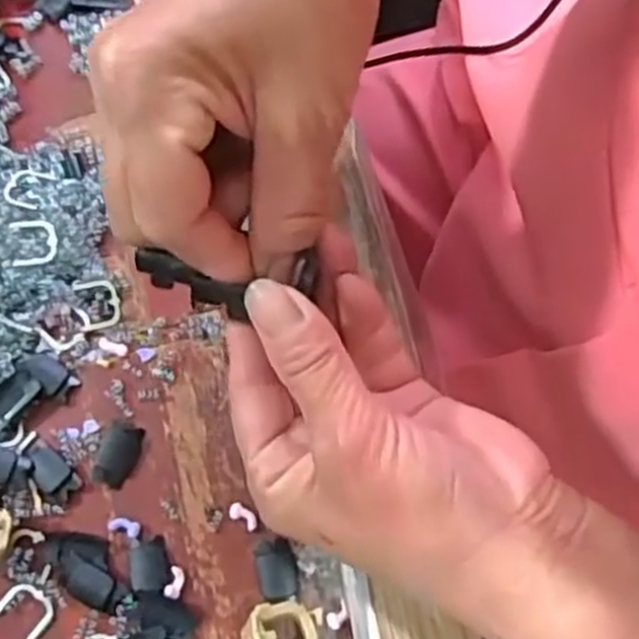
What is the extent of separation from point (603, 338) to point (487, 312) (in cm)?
8.5

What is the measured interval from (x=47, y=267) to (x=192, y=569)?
0.127m

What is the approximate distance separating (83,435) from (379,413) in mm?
131

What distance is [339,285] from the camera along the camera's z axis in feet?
0.769

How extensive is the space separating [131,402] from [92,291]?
47 mm

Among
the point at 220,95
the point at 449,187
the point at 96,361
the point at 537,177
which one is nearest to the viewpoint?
the point at 220,95

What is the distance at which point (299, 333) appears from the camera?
211 mm

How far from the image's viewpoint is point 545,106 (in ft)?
1.052

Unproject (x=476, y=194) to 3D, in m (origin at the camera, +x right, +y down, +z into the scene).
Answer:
(0.074, -0.058, 0.389)

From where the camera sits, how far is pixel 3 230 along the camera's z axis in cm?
29.1

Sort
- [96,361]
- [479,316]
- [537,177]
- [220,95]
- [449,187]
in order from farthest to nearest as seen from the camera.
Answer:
[449,187] → [479,316] → [537,177] → [96,361] → [220,95]

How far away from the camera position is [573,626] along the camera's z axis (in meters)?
0.197

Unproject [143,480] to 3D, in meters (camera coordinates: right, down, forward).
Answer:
(-0.066, 0.061, 0.278)

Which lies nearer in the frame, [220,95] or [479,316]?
[220,95]

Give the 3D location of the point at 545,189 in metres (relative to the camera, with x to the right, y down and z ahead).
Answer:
(0.088, -0.049, 0.321)

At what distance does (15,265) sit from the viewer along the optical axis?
0.288 m

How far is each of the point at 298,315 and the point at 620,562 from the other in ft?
0.362

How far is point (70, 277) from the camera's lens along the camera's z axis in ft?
0.967

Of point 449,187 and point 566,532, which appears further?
point 449,187

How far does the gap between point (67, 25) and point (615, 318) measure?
247 millimetres

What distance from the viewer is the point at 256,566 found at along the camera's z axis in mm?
269

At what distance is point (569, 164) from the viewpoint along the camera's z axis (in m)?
0.307

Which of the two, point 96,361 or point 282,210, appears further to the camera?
point 96,361
